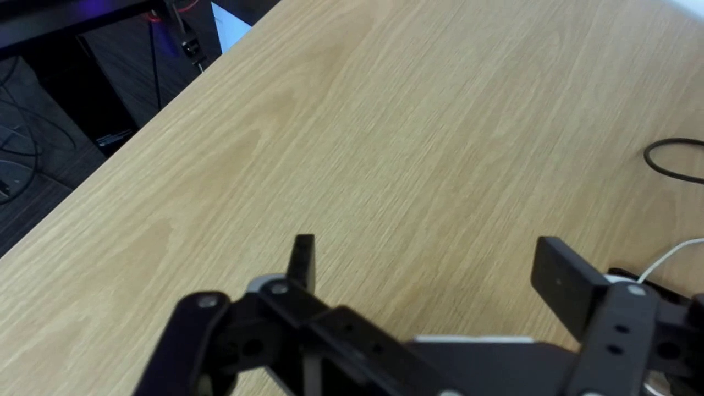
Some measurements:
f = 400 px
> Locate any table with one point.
418,165
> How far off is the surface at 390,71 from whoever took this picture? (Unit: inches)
18.4 inches.
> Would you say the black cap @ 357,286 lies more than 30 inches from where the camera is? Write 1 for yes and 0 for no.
Not in view.
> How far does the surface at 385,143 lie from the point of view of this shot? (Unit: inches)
17.0 inches.
